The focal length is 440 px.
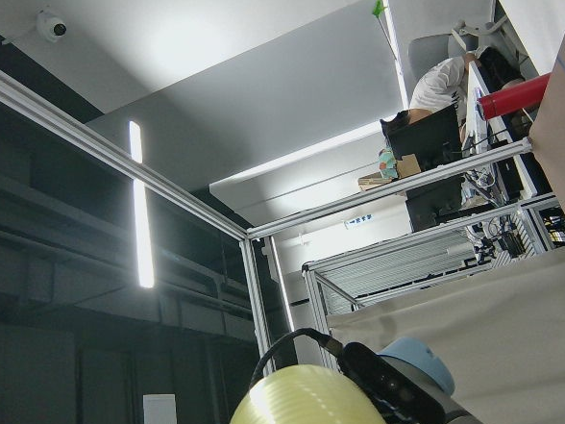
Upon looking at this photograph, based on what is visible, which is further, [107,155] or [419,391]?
[107,155]

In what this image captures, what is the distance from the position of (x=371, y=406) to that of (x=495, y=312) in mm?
1621

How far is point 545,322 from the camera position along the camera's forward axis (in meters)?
1.631

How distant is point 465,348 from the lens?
5.591ft

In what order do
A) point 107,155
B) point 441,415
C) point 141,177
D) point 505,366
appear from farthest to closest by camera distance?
point 505,366
point 141,177
point 107,155
point 441,415

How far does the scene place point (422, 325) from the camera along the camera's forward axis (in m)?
1.778

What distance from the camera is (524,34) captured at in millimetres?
1322

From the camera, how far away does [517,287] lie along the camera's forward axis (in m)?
1.692

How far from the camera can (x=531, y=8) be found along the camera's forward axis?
1216 mm

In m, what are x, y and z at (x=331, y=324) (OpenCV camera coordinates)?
(0.214, 0.486, 1.918)

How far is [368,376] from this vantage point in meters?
0.367

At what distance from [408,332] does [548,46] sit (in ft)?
3.690

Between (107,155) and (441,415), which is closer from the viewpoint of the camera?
(441,415)

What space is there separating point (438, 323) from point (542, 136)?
0.870m

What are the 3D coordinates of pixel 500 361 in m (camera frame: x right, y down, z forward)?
(0.811, 0.555, 1.652)

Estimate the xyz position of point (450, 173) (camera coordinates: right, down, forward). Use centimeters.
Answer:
(49.8, -11.4, 132.1)

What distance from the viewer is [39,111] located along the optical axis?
0.741m

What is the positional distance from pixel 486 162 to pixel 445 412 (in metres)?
1.078

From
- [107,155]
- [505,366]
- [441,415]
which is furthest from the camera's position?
[505,366]

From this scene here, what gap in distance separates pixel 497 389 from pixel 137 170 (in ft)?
4.890

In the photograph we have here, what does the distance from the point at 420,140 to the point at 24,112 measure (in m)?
1.767

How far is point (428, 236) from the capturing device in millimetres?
1982
